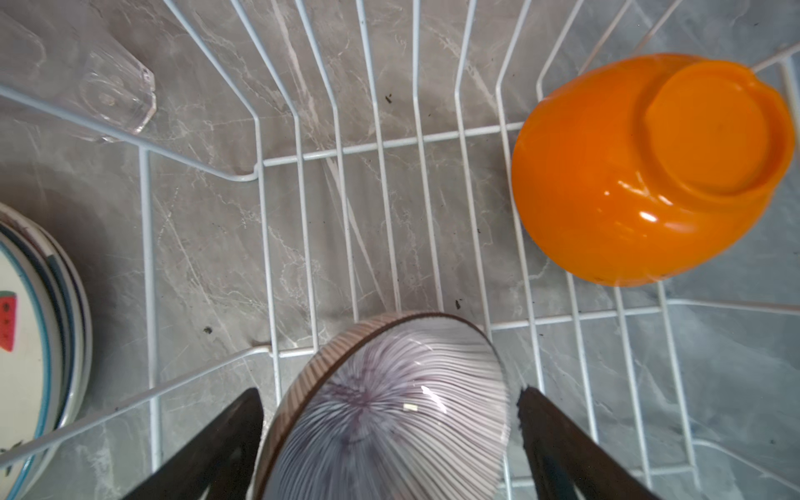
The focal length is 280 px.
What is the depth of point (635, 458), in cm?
17.7
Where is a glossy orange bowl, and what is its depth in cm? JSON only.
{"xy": [654, 150], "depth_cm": 11.5}
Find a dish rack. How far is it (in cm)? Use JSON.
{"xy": [581, 320], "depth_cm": 18.3}
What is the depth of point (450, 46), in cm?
20.1
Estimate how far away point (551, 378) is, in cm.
18.2
